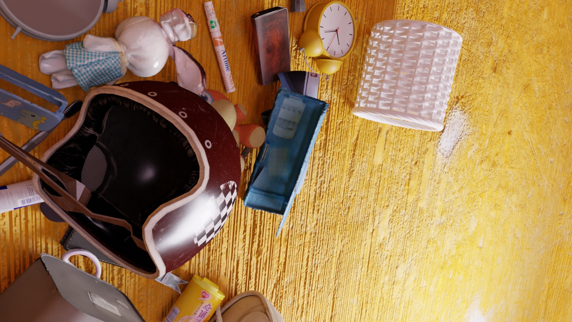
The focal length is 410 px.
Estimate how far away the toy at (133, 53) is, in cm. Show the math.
Edges: (38, 65), (205, 72)
True span parallel to the image plane ≈ 22.5 cm
Span in the image = √((205 − 38)² + (72 − 65)²) = 167 px
Distance = focal length × true span ÷ span in the image = 410 × 22.5 ÷ 167 = 55.2 cm
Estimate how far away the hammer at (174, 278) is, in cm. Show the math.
Edges: (252, 148), (161, 283)
True span parallel to the image plane ≈ 27.7 cm
Span in the image = √((252 − 161)² + (283 − 148)²) = 163 px
Distance = focal length × true span ÷ span in the image = 410 × 27.7 ÷ 163 = 69.7 cm
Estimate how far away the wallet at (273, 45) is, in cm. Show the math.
Edges: (268, 8), (275, 81)
True span parallel to the image plane ≈ 12.7 cm
Span in the image = √((275 − 268)² + (81 − 8)²) = 73 px
Distance = focal length × true span ÷ span in the image = 410 × 12.7 ÷ 73 = 71.3 cm
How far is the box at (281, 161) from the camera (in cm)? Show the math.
Edges: (320, 100), (276, 236)
True span parallel to the image plane ≈ 24.3 cm
Span in the image = √((320 − 276)² + (236 − 100)²) = 143 px
Distance = focal length × true span ÷ span in the image = 410 × 24.3 ÷ 143 = 69.7 cm
